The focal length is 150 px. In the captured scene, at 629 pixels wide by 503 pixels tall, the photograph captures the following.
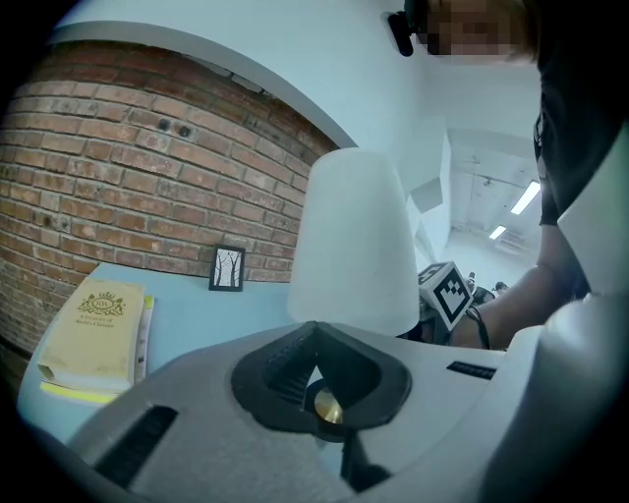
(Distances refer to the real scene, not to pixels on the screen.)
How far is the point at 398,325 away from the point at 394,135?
3.183 ft

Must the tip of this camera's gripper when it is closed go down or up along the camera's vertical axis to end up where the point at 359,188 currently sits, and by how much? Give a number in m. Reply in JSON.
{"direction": "up", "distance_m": 0.106}

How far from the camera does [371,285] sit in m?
0.109

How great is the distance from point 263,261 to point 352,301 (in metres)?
0.541

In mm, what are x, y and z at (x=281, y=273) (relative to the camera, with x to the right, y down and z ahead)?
(-150, 112, 669)

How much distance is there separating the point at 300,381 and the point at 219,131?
59.9 centimetres

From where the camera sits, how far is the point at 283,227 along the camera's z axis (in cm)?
60.1

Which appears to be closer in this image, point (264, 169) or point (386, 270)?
point (386, 270)

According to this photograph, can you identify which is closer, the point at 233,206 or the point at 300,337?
the point at 300,337

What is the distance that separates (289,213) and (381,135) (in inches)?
23.69

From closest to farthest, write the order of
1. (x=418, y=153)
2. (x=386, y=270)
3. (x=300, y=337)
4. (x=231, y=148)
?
1. (x=300, y=337)
2. (x=386, y=270)
3. (x=231, y=148)
4. (x=418, y=153)

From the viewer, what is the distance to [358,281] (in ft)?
0.358

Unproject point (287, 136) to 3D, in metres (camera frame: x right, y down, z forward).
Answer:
(-0.101, -0.428, 0.475)

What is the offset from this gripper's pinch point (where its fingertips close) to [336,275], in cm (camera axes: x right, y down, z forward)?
(0.9, -3.3, 0.2)

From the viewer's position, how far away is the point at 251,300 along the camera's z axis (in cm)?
46.5

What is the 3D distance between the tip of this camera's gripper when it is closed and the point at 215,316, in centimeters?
36.7

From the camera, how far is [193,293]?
362 millimetres

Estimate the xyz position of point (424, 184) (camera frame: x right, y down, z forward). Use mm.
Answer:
(692, -412, 765)

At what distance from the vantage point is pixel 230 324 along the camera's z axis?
1.082ft

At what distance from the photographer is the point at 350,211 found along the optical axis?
0.384ft

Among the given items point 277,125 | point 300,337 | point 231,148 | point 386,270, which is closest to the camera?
point 300,337

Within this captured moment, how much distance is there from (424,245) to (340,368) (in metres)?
2.765

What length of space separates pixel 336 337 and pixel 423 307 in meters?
0.151

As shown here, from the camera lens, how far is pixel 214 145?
35.1cm

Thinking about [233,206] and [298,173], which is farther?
[298,173]

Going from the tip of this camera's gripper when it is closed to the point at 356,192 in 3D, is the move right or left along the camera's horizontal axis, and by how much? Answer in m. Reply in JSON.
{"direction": "right", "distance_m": 0.028}

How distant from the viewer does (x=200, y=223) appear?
1.333ft
